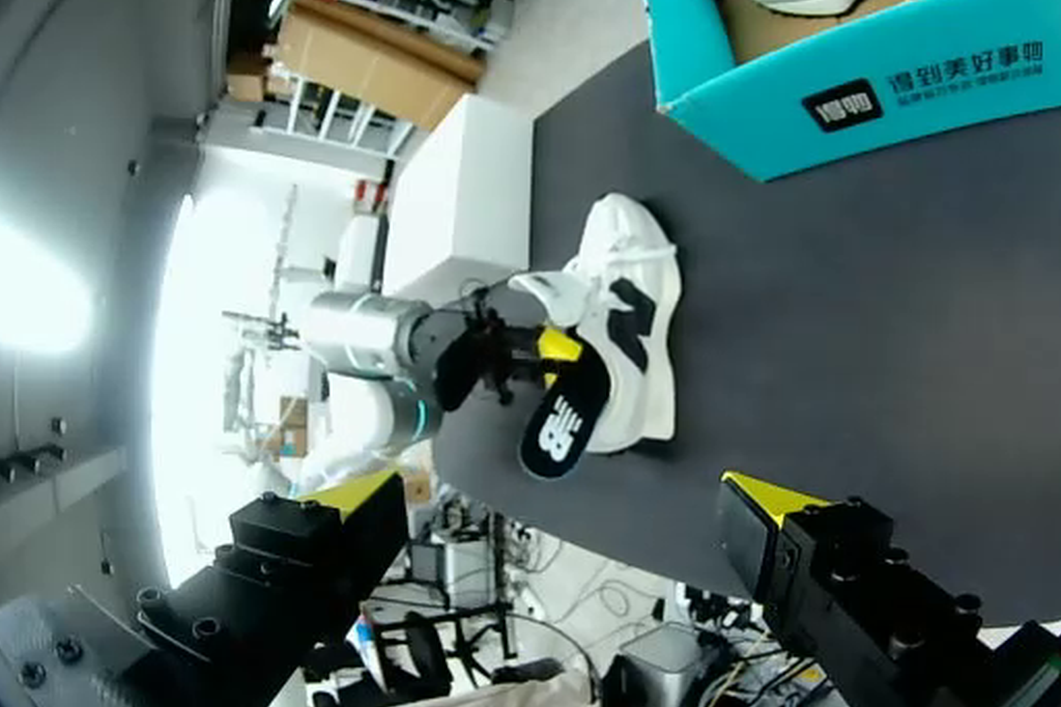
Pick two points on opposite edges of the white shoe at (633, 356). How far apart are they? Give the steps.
Physical size ≈ 23.4 cm
Edges: (581, 242), (671, 436)
Apparent size = √((671 − 581)² + (436 − 242)²) = 214 px
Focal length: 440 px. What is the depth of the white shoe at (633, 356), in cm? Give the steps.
Distance from the camera = focal length × physical size / apparent size = 440 × 23.4 / 214 = 48.1 cm
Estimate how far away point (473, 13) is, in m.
2.88
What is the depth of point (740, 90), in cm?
25.9
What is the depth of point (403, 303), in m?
0.50
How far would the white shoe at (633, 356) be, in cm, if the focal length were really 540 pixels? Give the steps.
Distance from the camera = focal length × physical size / apparent size = 540 × 23.4 / 214 = 59.0 cm
